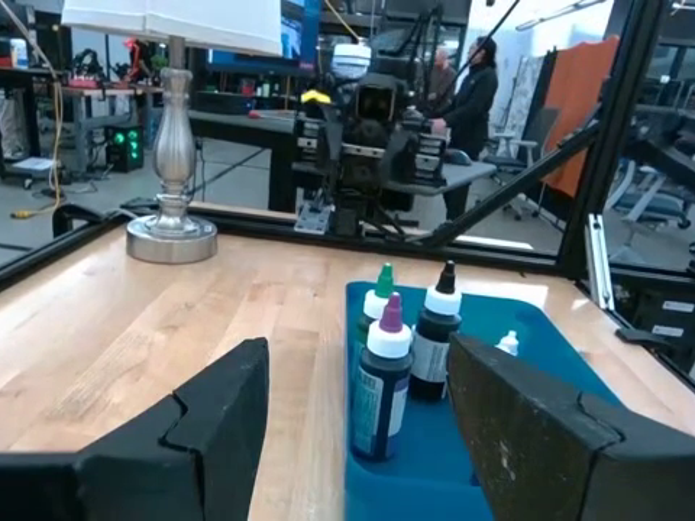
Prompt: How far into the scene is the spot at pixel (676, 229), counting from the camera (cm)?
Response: 440.2 centimetres.

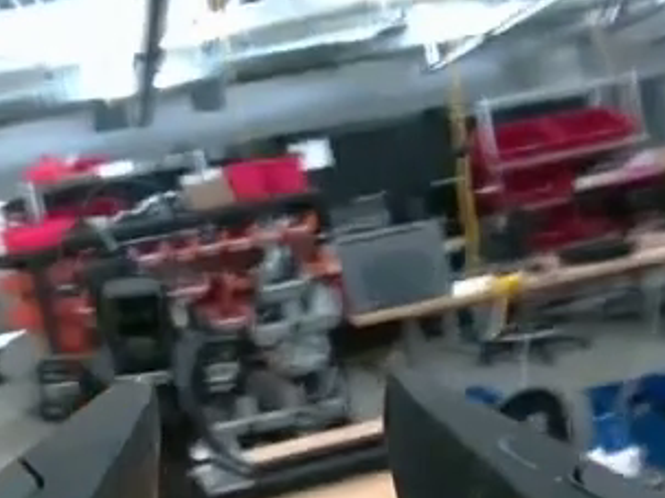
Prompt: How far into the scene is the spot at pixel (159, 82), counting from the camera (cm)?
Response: 435.8 centimetres.

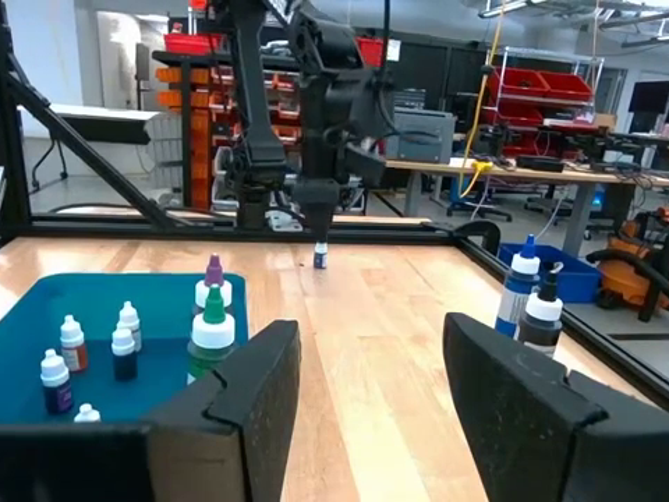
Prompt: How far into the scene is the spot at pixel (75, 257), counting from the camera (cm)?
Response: 63.2 centimetres.

